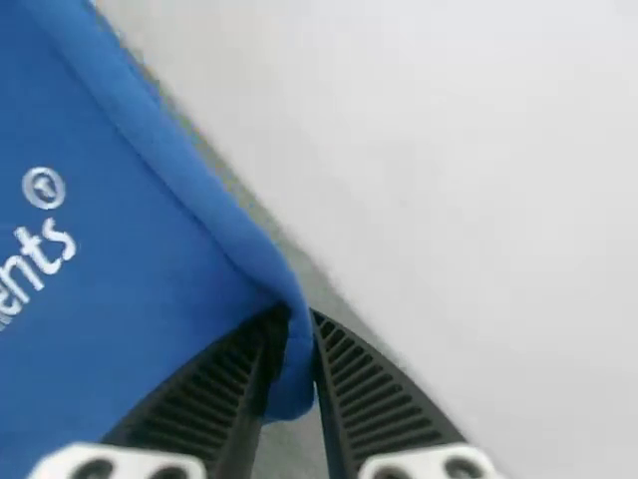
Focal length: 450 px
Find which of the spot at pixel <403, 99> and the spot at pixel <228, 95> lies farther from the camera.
spot at pixel <228, 95>

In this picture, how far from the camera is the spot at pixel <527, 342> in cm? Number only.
39.1

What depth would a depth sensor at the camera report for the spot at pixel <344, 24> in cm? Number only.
31.5

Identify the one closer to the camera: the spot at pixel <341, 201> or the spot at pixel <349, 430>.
spot at pixel <349, 430>

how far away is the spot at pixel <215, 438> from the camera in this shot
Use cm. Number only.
8.2

